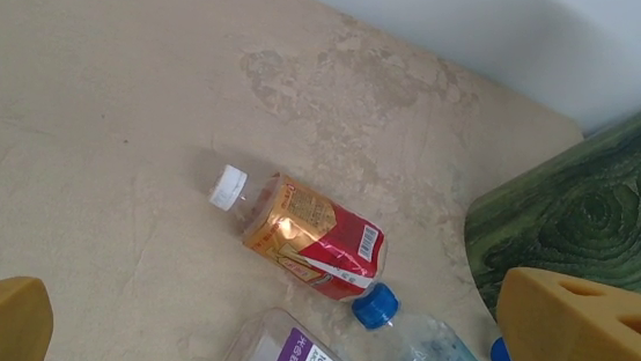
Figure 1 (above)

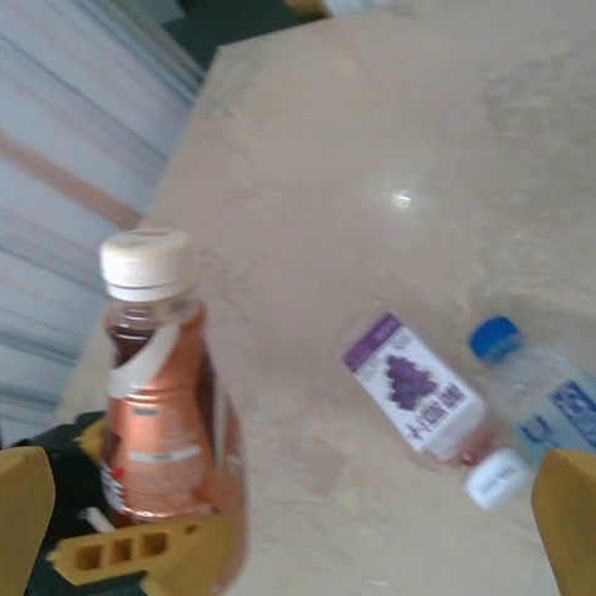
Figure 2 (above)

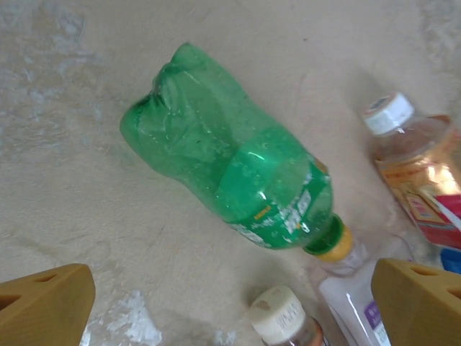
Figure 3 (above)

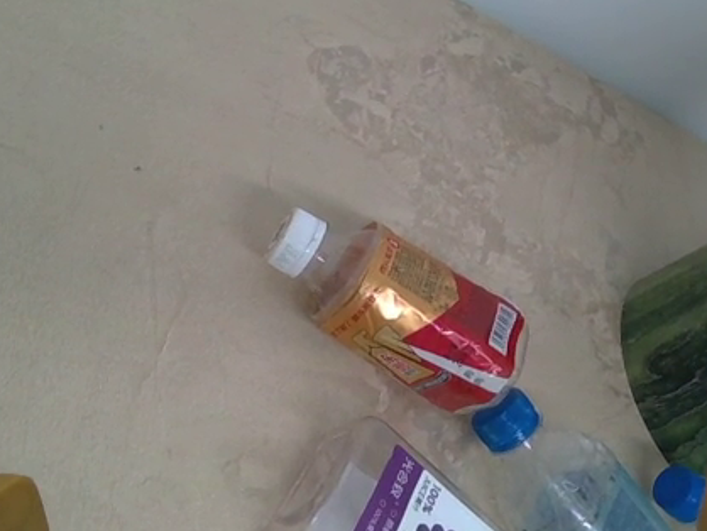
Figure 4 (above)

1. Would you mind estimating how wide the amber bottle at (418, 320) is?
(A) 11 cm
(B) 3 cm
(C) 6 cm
(C) 6 cm
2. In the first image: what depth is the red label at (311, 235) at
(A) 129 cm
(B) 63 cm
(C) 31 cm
(C) 31 cm
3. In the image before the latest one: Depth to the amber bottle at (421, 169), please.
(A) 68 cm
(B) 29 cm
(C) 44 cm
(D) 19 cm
(D) 19 cm
